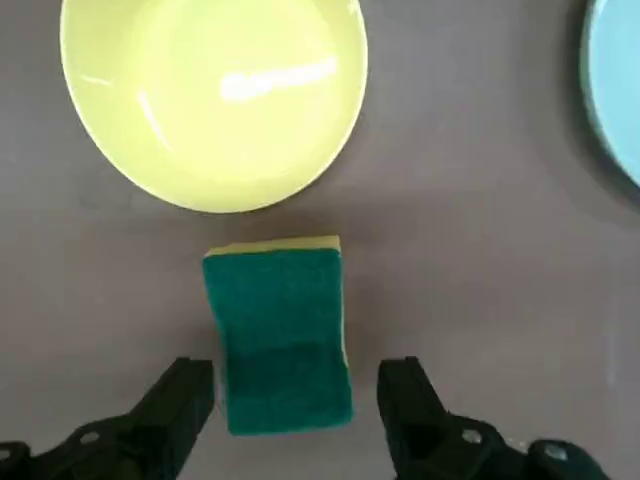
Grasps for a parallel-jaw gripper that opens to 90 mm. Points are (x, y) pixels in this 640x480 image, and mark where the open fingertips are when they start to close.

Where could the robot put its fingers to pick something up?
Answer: [[208, 331], [362, 320]]

